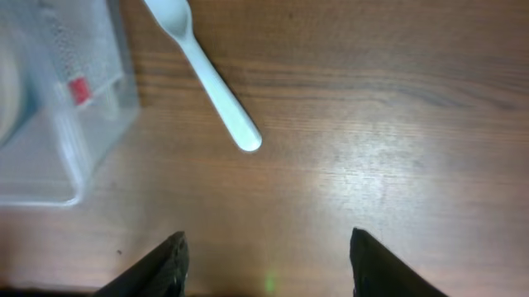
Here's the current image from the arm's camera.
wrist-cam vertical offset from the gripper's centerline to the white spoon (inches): up: 2.9
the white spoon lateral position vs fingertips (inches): left: 2.2
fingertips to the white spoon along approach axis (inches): 5.1
